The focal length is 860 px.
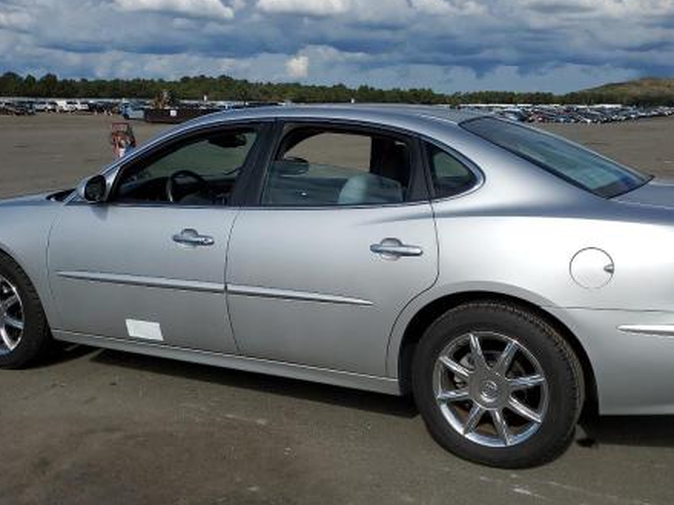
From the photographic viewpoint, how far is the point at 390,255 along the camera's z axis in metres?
3.95

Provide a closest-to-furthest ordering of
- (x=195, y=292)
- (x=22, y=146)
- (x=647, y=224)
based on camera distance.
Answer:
(x=647, y=224)
(x=195, y=292)
(x=22, y=146)

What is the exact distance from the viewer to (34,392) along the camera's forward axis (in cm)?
496

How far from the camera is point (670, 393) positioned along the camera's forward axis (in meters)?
3.59

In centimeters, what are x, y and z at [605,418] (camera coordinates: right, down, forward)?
(139, 86, 442)

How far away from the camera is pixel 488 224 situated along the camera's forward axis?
3.78 m

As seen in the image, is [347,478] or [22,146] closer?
[347,478]

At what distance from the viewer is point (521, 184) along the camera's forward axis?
385 centimetres

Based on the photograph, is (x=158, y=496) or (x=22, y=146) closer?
(x=158, y=496)

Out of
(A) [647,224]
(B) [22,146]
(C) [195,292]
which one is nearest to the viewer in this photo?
(A) [647,224]

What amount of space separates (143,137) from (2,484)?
35.5 meters

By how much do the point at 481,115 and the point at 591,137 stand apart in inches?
1840

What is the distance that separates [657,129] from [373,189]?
67.5 meters

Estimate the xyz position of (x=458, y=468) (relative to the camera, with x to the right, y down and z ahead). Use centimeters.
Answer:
(55, 98, 388)

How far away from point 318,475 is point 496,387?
34.8 inches

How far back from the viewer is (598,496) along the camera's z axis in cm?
359

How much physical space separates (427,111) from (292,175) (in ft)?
2.58

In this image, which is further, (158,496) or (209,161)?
(209,161)

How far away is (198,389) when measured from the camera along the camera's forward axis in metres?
4.96

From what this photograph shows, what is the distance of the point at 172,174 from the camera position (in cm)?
504

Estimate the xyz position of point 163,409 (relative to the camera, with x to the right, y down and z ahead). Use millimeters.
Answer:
(-934, 844, 4667)

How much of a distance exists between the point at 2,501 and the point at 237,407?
136 cm

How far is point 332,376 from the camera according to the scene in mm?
4288
